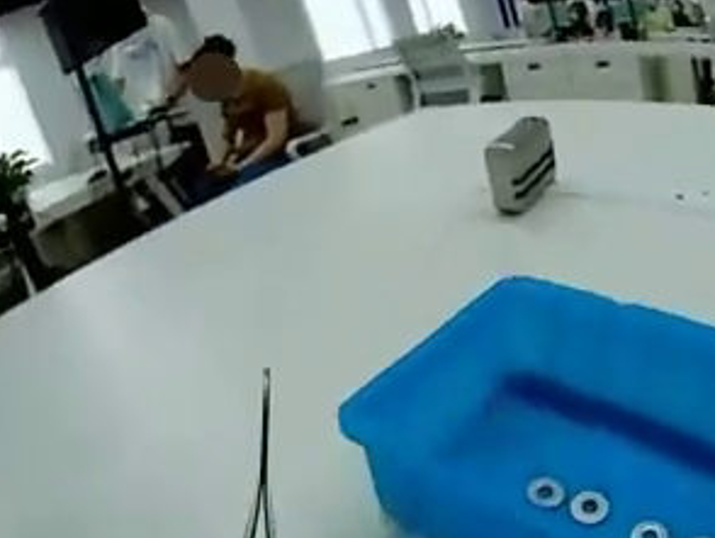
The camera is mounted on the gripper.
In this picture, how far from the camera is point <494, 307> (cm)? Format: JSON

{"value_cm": 23.1}

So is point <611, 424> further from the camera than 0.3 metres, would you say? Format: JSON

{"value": false}

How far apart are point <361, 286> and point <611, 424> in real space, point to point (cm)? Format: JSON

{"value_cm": 22.9}

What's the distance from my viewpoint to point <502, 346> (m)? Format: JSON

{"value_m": 0.236}

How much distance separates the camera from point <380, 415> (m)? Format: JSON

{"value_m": 0.185}

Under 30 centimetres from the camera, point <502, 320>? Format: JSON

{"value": true}

